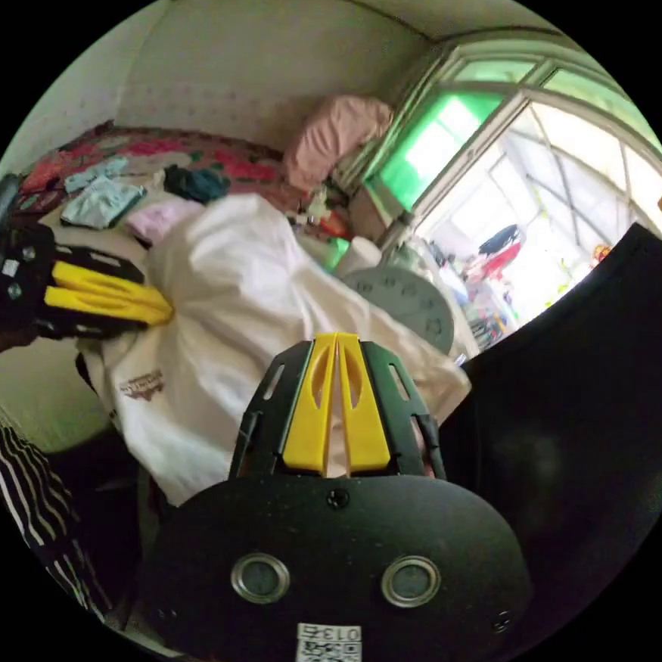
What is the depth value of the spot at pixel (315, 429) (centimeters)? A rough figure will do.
7
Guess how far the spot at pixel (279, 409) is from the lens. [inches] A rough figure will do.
3
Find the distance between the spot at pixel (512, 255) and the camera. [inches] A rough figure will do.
73
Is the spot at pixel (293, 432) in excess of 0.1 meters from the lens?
No
